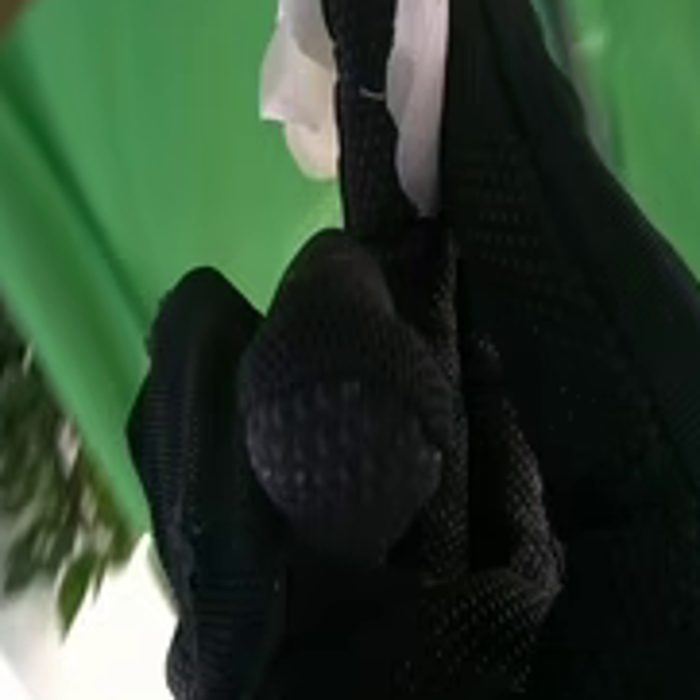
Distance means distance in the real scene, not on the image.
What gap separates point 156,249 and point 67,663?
217.0 centimetres

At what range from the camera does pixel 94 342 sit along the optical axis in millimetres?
1222

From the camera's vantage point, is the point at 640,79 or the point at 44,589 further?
the point at 44,589

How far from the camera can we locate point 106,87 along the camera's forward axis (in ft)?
3.567

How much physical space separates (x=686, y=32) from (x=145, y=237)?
57.47 inches

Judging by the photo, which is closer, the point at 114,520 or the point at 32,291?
the point at 32,291

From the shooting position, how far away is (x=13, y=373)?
244.0cm

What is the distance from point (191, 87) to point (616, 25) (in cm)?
109.6

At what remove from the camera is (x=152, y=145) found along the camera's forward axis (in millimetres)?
1123

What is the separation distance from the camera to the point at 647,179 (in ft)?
3.845

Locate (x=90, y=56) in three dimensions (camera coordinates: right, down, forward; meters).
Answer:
(-0.639, -0.409, 1.069)

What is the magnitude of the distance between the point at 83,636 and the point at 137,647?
37.6cm

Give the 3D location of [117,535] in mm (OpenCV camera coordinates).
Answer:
(-1457, 654, 2795)

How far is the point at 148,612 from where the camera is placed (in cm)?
314.7

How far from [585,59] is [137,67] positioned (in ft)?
3.780

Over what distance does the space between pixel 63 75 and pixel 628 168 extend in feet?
4.887

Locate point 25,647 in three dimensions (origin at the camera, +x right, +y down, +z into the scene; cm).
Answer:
(-179.4, 92.4, 247.8)

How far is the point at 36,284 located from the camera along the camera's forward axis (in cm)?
117.9

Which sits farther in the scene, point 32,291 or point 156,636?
point 156,636

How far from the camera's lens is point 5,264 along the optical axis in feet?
3.827

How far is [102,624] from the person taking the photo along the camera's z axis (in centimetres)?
283.3
